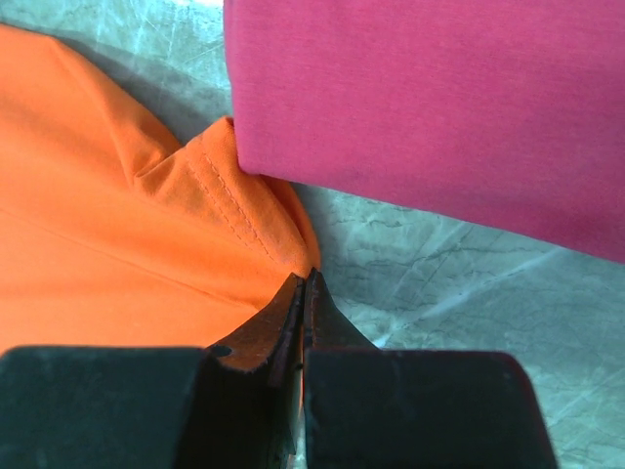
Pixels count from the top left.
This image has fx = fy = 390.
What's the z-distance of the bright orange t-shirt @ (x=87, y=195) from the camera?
about 17.5 cm
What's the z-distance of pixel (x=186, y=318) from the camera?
about 19.0 cm
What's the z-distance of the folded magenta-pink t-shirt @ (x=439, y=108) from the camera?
about 8.6 cm
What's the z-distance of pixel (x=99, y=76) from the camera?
about 14.2 cm
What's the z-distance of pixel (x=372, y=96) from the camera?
about 9.0 cm
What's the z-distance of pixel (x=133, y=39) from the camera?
about 13.8 cm
